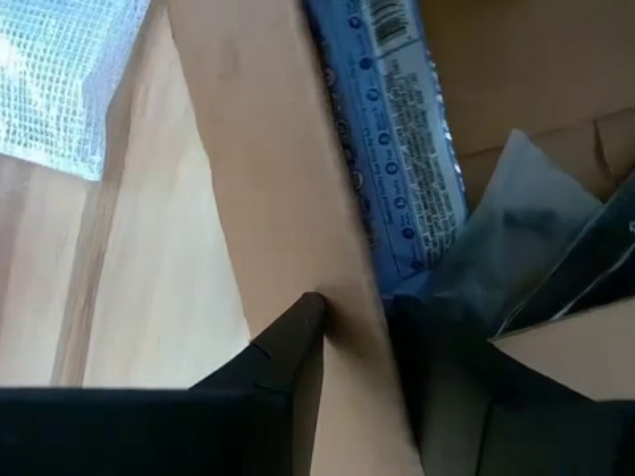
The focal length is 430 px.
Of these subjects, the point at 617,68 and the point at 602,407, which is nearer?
the point at 602,407

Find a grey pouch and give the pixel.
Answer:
(513, 210)

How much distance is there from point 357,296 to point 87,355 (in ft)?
0.457

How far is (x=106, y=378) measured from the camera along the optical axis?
0.179 metres

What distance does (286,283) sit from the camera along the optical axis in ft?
0.395

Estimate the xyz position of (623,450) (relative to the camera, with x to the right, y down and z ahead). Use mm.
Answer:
(26, 18, 36)

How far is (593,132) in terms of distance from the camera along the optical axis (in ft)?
0.564

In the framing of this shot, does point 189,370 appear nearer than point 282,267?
No

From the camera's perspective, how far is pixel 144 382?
0.587 feet

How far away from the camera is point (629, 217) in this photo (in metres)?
0.163

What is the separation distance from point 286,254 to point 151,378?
0.335ft

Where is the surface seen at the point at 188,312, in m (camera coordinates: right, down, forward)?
(-0.054, 0.031, 0.177)

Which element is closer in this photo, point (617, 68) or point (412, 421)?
point (412, 421)

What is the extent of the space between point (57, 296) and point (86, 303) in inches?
0.50

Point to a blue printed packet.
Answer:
[388,132]

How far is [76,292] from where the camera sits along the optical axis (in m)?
0.178

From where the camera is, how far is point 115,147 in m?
0.175

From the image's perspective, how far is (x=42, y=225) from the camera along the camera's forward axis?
17.8 centimetres

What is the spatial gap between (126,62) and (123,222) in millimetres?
65

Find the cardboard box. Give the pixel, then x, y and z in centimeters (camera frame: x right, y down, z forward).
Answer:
(275, 172), at (-1.1, -1.8, 11.6)
